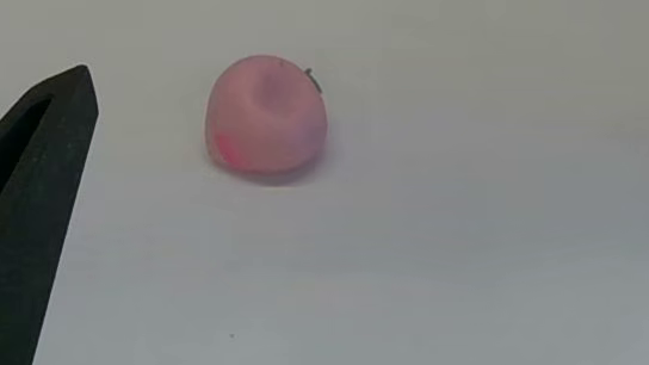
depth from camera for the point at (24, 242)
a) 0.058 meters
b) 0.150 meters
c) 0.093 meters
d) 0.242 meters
c)
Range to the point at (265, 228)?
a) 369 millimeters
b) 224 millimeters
a)
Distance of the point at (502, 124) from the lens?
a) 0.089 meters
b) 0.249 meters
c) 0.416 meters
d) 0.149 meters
c)
